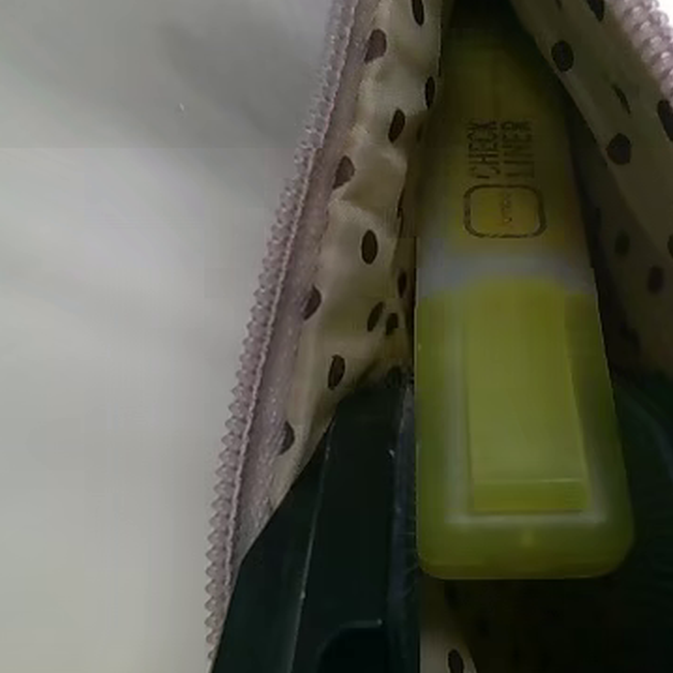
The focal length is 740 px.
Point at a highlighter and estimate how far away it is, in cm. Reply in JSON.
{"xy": [522, 484], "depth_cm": 8.2}
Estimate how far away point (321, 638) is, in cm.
5.8
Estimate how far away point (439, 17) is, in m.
0.100
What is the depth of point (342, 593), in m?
0.061
